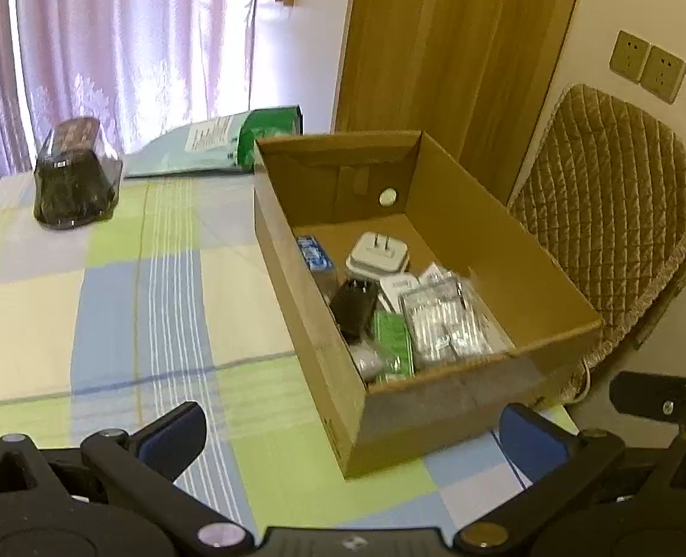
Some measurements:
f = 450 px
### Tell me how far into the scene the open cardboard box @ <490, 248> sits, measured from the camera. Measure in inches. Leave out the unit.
17.7

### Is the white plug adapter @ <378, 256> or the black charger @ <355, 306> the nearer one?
black charger

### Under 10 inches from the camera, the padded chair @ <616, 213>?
No

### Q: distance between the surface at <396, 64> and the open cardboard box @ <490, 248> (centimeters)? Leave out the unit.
46.1

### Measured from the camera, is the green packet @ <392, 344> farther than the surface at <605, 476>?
Yes

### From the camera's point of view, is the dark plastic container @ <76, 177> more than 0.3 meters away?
Yes

